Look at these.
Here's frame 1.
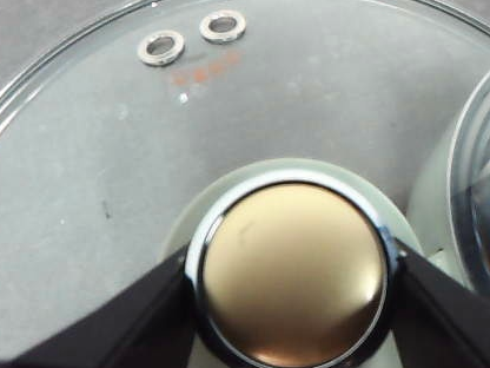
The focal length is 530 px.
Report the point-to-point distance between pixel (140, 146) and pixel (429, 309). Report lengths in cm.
Roughly 38.9 centimeters.
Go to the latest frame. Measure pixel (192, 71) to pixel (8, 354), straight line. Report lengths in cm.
That's roughly 24.6 centimeters.
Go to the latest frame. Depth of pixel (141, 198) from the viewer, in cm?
44.4 centimeters or so.
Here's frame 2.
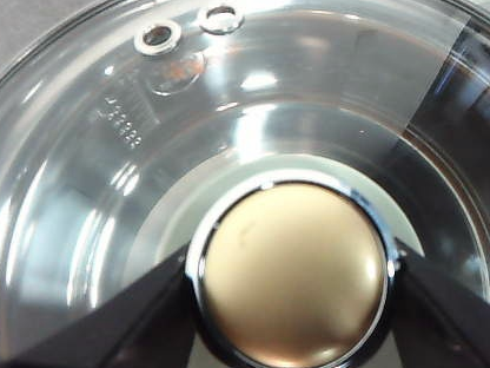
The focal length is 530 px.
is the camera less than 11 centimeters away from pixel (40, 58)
no
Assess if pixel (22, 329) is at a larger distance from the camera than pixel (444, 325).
yes
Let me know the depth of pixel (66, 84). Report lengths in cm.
Roughly 17.3 centimeters from the viewpoint.
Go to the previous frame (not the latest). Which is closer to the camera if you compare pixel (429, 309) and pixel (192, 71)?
Pretty sure it's pixel (429, 309).
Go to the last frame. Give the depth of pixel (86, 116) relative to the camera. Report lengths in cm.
Roughly 17.5 centimeters from the viewpoint.
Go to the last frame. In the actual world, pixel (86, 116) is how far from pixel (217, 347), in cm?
About 9.8 centimeters.
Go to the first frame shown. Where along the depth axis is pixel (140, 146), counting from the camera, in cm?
Close to 46.0 centimeters.
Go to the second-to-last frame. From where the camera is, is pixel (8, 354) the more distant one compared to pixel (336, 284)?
yes
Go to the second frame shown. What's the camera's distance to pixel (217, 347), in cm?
Somewhere near 10.5 centimeters.
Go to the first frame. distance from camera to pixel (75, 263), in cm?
43.1 centimeters, roughly.
